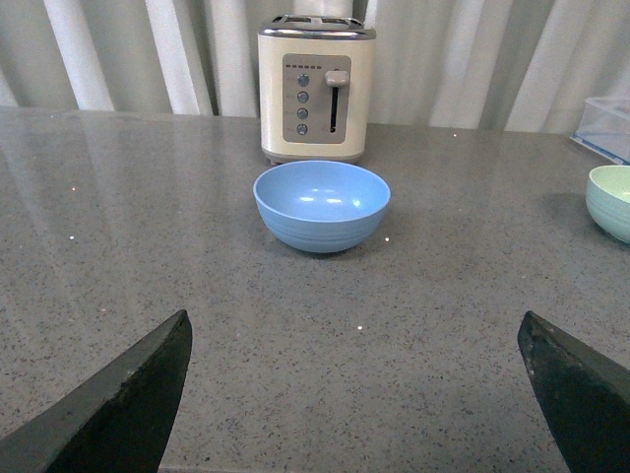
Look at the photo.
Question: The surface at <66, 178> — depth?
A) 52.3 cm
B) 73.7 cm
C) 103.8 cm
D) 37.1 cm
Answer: A

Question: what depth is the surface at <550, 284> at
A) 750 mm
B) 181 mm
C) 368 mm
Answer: C

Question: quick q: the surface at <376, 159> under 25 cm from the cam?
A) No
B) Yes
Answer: A

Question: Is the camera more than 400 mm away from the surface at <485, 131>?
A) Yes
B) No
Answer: A

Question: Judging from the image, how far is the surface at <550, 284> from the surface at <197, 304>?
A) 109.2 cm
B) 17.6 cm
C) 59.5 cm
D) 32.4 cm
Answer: D

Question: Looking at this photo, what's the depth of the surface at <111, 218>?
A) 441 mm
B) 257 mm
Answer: A

